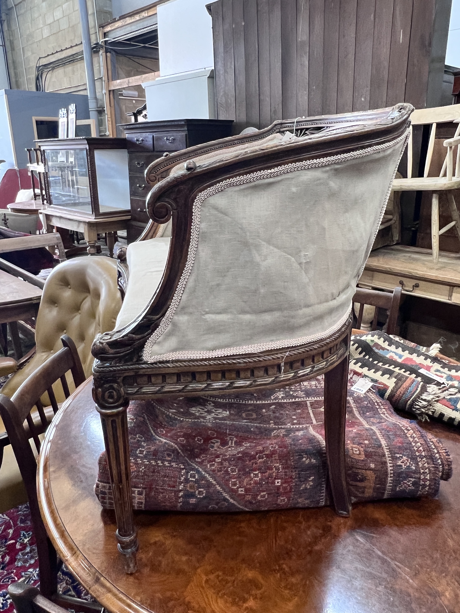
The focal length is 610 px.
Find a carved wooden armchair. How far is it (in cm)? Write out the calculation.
Pixel: (251, 277)
Edges: (118, 545), (354, 115)
Size in the image = sqrt((354 - 118)^2 + (545 - 115)^2) = 491 px
Physical size: about 80.4 cm
Distance from the camera = focal length * physical size / size in the image = 610 * 80.4 / 491 = 99.9 cm
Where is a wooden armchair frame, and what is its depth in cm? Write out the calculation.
Pixel: (236, 369)
Edges: (126, 568), (310, 119)
Size in the image = sqrt((310 - 126)^2 + (568 - 119)^2) = 485 px
Physical size: about 80.8 cm
Distance from the camera = focal length * physical size / size in the image = 610 * 80.8 / 485 = 101.6 cm
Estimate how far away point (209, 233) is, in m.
0.946
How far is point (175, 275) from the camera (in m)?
0.967
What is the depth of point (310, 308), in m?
1.038
